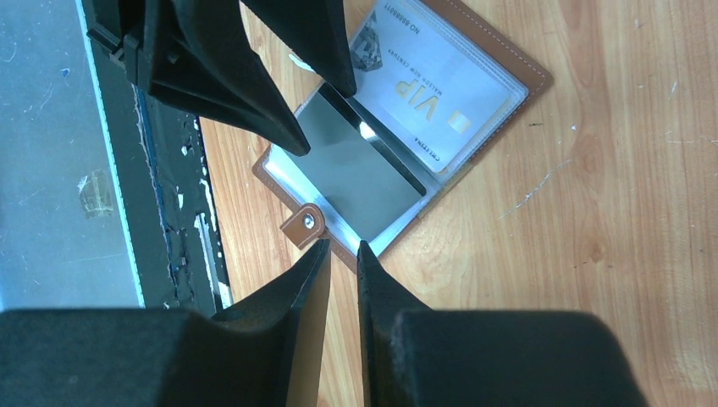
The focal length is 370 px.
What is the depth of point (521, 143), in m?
0.190
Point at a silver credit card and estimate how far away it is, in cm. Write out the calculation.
Position in the image: (442, 95)
Edge pixels: (361, 28), (488, 137)
Size in the image = √((488 - 361)² + (137 - 28)²) = 167 px
Actual size ≈ 9.4 cm
Depth = focal length × actual size / size in the image = 370 × 9.4 / 167 = 20.8 cm
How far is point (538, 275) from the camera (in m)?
0.195
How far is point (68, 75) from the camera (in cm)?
36.6
